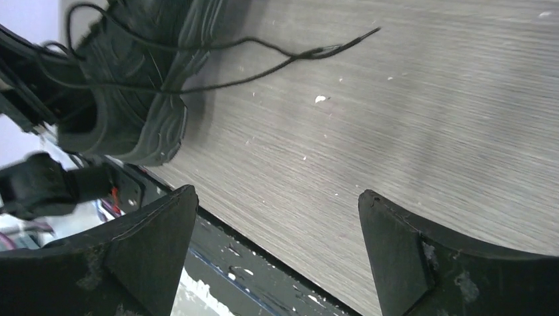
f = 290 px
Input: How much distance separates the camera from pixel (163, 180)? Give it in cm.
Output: 45.0 centimeters from the camera.
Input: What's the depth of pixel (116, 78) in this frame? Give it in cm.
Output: About 26.8 centimeters.
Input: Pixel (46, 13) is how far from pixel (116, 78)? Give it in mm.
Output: Looks like 501 millimeters.
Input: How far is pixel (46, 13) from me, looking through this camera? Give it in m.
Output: The depth is 0.585 meters.
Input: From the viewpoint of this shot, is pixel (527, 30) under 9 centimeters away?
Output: Nope
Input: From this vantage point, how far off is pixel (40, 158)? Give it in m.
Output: Looks like 0.427 meters.
